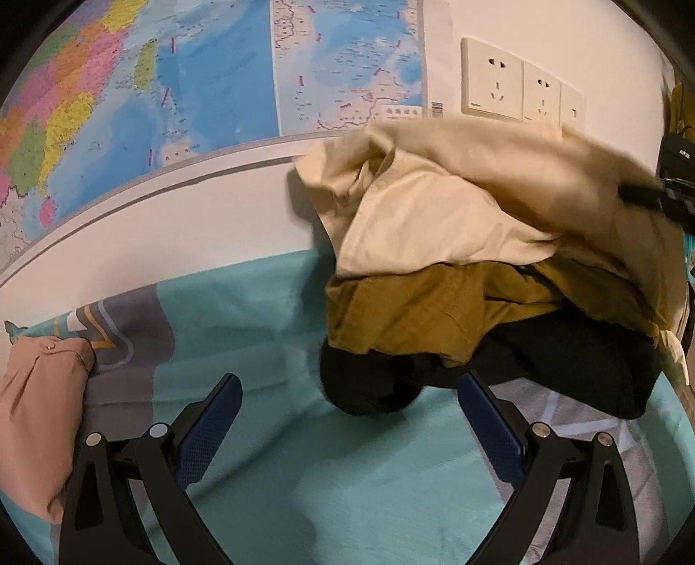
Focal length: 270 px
how far the point at [373, 521] from the point at [385, 78]
Report lengths in cm.

33 centimetres.

I want to know how far the point at [461, 88] is from the camera. Report lengths in cm.

19 centimetres.

Looking at this photo, what's the depth of the point at [167, 148]? Report lengths in cm.

17 centimetres.

Less than 40 centimetres from the camera: is that where the point at [385, 78] is?

Yep.

How far off is the point at [124, 276] from whoever took this picture? Report lengths in cm.

22 centimetres.

Guess how far the point at [373, 521] is from the lens. Report lengths in cm.

11 centimetres.

What's the distance to the point at [405, 461] from the camera position? Report lengths in cm.

14 centimetres.

